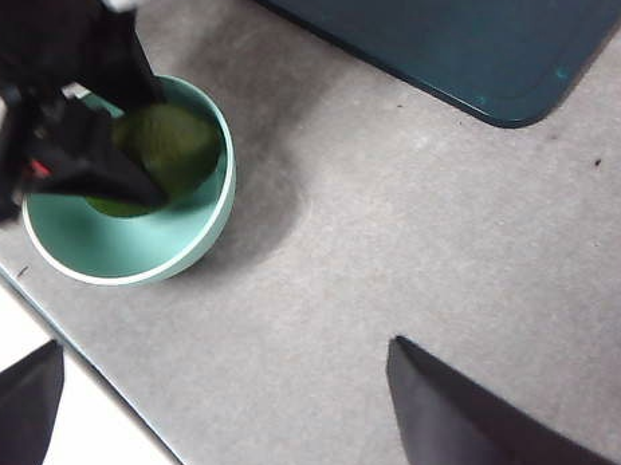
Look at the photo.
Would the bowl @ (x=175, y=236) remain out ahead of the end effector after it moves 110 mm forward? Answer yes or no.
yes
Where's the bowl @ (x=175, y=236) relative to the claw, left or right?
left
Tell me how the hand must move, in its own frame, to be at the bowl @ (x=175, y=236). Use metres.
left: 0.030 m, down: 0.069 m, forward: 0.221 m
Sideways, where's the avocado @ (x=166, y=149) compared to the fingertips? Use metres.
left: 0.029 m
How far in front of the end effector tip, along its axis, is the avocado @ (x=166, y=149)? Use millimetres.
approx. 182 mm
